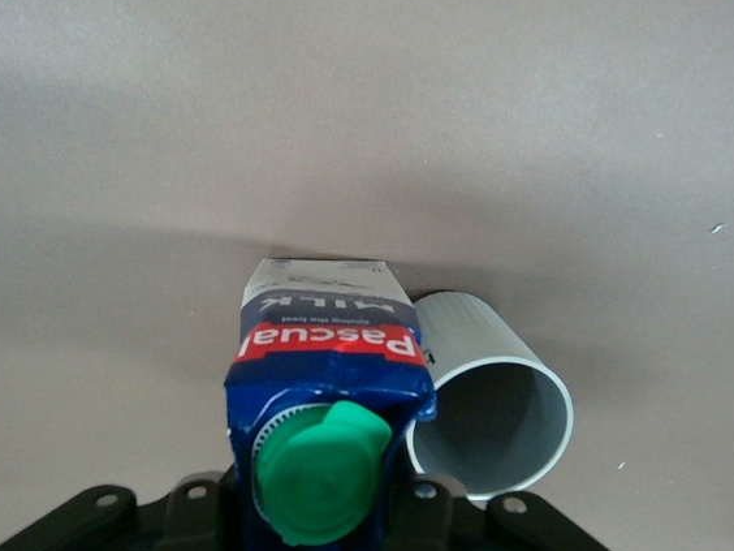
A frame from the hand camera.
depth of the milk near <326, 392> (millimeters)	118
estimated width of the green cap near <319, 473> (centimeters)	3
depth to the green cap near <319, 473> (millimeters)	114
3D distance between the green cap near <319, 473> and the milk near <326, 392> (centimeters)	2
